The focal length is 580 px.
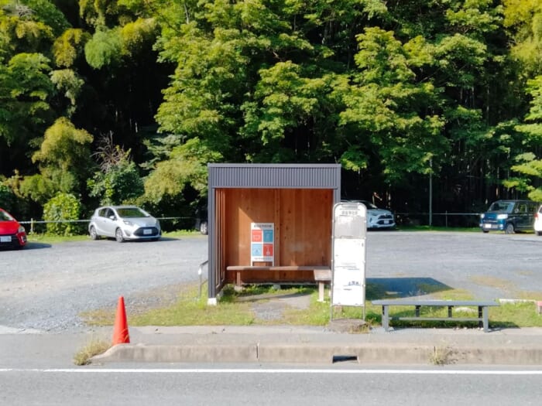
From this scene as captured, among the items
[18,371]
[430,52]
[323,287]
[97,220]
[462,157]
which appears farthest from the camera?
[462,157]

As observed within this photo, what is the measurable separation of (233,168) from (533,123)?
2878 centimetres

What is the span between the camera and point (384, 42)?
1179 inches

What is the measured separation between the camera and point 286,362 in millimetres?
7535

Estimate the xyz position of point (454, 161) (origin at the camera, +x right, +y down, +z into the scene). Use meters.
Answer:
(11.88, -2.71, 37.34)

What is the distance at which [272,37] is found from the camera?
29.5m

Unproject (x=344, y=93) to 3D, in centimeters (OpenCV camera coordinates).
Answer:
(376, -559, 2930)

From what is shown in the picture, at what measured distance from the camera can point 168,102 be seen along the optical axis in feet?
96.8

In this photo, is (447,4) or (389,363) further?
(447,4)

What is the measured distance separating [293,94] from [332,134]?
4437 mm

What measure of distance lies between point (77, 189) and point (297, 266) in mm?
20737

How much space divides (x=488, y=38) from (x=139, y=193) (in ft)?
74.9

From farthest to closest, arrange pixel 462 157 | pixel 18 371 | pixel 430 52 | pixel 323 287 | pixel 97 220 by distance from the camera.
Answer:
pixel 462 157 → pixel 430 52 → pixel 97 220 → pixel 323 287 → pixel 18 371

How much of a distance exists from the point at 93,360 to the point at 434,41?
29.6 m

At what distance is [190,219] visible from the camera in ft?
102

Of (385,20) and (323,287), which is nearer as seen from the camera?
(323,287)

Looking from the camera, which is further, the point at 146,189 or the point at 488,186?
the point at 488,186

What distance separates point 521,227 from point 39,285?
930 inches

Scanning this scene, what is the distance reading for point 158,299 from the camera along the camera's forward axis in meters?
11.5

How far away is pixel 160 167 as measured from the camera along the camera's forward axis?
96.3ft

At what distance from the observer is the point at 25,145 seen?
101 feet

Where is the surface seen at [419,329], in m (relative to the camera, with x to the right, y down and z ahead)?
(2.32, 1.97, 9.00)

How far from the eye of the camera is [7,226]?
2062cm
